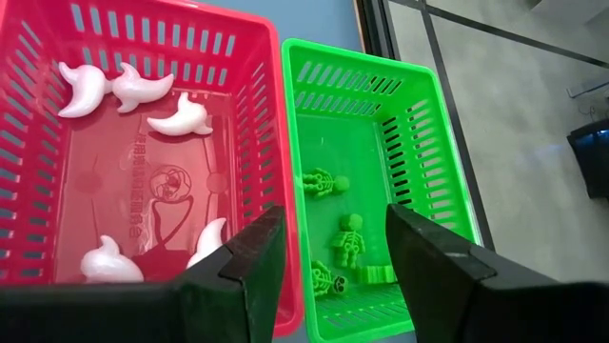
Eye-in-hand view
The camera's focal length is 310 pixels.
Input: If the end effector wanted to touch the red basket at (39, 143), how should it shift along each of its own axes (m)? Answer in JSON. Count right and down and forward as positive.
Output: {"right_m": -0.128, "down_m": -0.020, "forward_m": 0.036}
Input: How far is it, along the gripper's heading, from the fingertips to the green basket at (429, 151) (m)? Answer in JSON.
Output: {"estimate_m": 0.101}
